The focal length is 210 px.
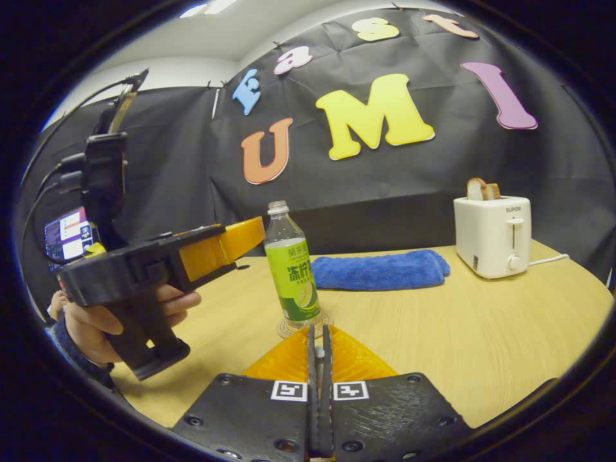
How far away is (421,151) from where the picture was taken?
0.473m

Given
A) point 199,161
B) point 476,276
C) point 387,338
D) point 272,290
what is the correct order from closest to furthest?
point 387,338 < point 476,276 < point 272,290 < point 199,161

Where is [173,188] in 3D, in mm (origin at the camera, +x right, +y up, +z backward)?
(-699, 249, -883)

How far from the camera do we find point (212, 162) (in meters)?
1.027

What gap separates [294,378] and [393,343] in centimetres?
18.9

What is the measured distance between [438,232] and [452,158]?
240mm

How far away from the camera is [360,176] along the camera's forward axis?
0.600m

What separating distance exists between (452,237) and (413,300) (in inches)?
12.23

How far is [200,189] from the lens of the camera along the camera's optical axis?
39.42 inches

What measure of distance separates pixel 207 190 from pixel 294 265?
3.244ft

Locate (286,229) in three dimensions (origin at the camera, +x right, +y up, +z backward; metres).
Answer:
(-0.029, 0.002, -0.273)

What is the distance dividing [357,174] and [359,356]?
1.952ft

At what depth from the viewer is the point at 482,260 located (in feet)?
0.889

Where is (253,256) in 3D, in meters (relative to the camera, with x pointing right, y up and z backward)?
(-0.260, -0.136, -0.954)

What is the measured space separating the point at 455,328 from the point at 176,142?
1.388 metres

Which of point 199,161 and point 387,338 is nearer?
point 387,338

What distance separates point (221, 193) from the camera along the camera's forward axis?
1.006 meters

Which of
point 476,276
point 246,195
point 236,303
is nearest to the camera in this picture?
point 476,276

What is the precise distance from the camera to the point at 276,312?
35.2 cm

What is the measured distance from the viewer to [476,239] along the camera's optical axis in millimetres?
293

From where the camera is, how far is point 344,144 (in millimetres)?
617

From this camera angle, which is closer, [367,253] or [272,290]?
[272,290]
